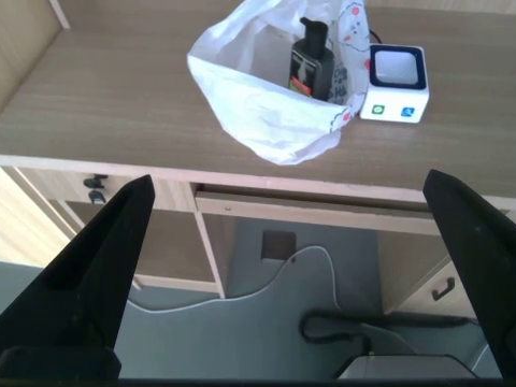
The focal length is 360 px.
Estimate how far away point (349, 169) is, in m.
0.512
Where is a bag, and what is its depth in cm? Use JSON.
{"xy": [284, 124], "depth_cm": 47.3}
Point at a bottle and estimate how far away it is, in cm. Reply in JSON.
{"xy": [311, 55], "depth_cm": 49.8}
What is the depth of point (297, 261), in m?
1.190
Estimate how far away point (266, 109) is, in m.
0.465
